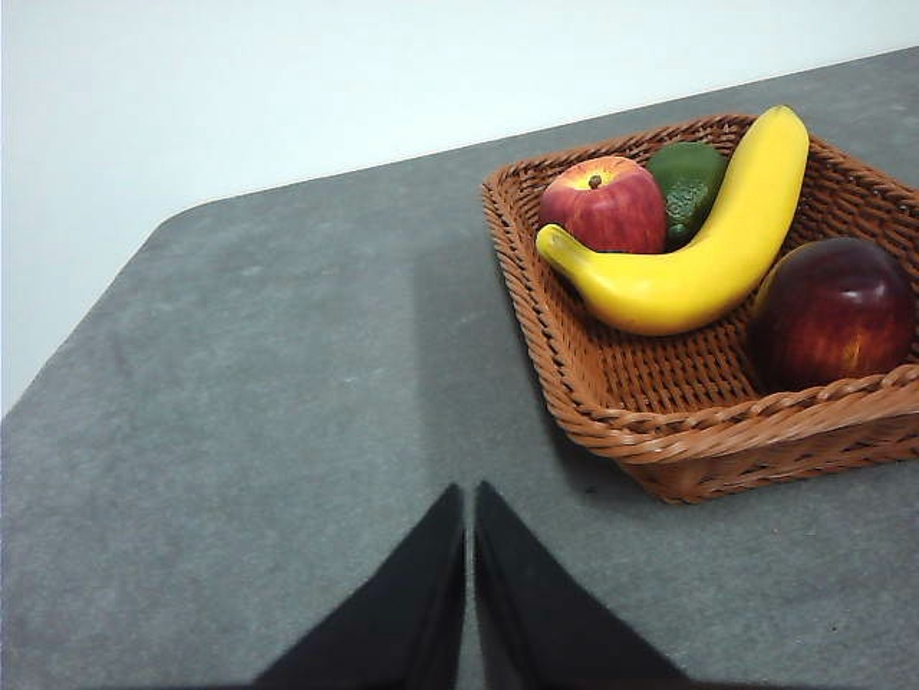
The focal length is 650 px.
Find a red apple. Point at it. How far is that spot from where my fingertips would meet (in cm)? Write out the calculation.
Where the fingertips would meet: pixel (475, 502), depth: about 12.3 cm
Red apple: pixel (605, 200), depth: about 33.5 cm
Forward = object depth - fingertip depth = 33.5 - 12.3 = 21.2 cm
Right of the fingertips: about 6.8 cm
Down from the fingertips: about -10.4 cm
Distance = sqrt(forward^2 + right^2 + down^2) = sqrt(21.2^2 + 6.8^2 + (-10.4)^2) = 24.6 cm
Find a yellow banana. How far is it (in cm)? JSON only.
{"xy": [671, 293], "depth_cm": 30.6}
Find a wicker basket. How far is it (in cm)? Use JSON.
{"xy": [725, 434], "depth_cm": 20.4}
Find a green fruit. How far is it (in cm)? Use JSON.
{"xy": [687, 168], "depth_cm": 37.8}
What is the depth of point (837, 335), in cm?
24.9
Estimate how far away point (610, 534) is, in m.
0.253
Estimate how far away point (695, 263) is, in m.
0.314
